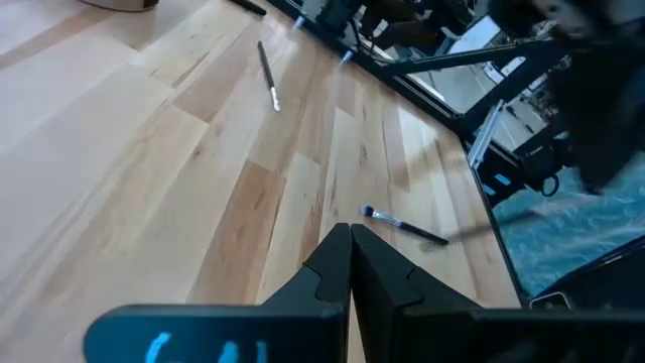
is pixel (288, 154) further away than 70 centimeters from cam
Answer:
No.
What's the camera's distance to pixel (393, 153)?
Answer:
Roughly 49.3 centimeters.
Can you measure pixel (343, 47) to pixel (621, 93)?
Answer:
49.6 centimeters
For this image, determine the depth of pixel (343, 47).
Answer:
Looks like 61.3 centimeters.
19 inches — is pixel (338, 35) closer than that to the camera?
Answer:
No.
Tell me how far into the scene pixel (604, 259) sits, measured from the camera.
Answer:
The camera is 189.7 centimeters from pixel (604, 259).
